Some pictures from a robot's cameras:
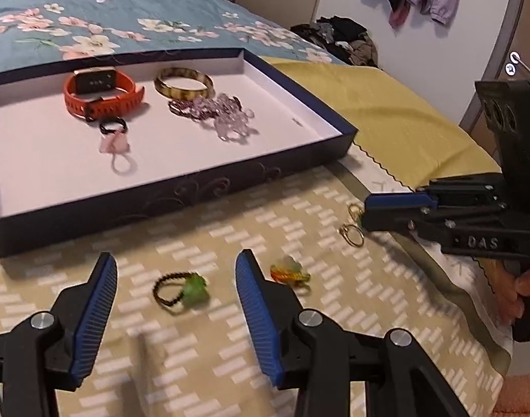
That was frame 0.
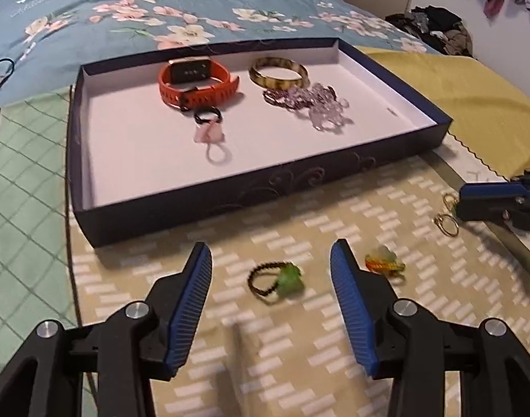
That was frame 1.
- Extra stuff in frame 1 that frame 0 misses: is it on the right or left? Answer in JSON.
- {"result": "left"}
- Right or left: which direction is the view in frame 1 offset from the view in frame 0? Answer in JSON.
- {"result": "left"}
